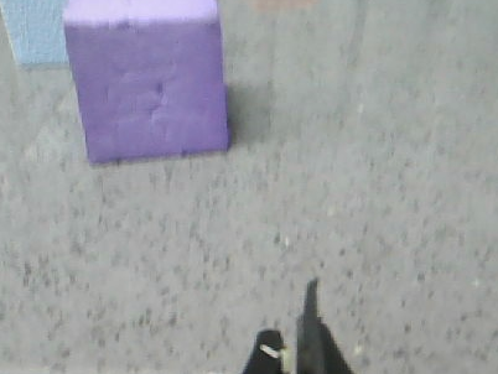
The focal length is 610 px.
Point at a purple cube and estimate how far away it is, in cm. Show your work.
Position in the image: (143, 32)
Opposite edges: (72, 70), (222, 55)
Apparent span = sqrt((222 - 72)^2 + (70 - 55)^2) = 151 px
True span ≈ 5.7 cm
Distance from the camera = focal length * true span / apparent span = 610 * 5.7 / 151 = 23.0 cm
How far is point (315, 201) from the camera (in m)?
0.239
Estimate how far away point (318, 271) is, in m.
0.206
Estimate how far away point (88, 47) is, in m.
0.229
